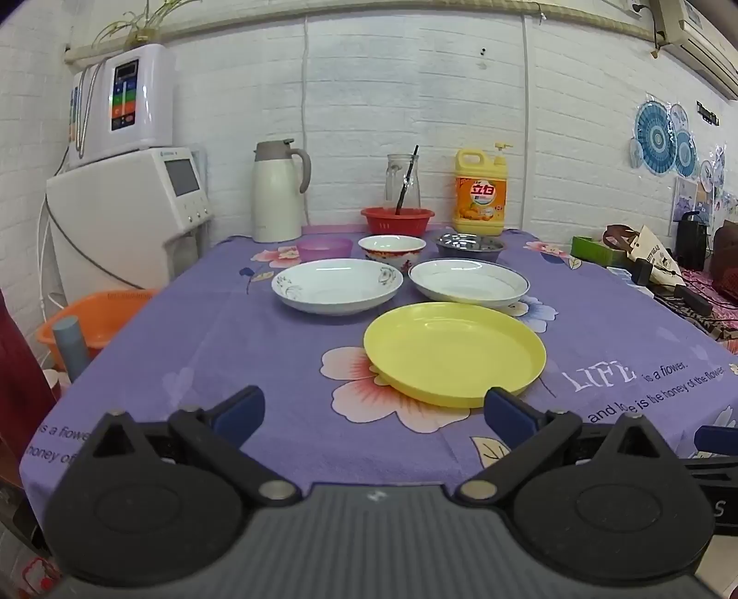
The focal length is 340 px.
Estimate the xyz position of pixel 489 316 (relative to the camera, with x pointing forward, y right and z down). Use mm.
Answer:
(394, 128, 12)

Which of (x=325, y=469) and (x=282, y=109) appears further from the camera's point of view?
(x=282, y=109)

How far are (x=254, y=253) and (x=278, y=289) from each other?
0.311 meters

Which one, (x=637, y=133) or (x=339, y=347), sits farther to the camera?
(x=637, y=133)

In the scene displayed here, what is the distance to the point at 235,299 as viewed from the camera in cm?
47.4

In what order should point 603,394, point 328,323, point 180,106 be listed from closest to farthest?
point 603,394
point 328,323
point 180,106

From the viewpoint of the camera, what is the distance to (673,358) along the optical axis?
1.028ft

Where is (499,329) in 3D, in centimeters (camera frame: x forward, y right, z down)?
(38.1, 13.6, 2.7)

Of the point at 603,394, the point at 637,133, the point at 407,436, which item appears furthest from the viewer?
the point at 637,133

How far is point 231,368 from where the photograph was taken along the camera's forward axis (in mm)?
315

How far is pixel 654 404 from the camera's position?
246mm

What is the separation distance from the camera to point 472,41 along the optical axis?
77.9cm

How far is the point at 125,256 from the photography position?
0.674m

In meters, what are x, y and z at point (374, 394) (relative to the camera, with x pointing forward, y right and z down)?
(0.291, -0.006, 0.077)

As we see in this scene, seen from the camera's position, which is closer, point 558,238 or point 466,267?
point 466,267

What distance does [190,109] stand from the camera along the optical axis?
0.761 metres

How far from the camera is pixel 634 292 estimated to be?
1.694 ft

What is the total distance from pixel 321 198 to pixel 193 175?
0.376m

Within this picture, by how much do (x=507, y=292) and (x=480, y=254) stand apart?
11.2cm

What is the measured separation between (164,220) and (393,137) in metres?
0.641

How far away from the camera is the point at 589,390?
27.6 centimetres

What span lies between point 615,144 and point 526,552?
1381 millimetres

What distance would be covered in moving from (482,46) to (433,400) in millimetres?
1038
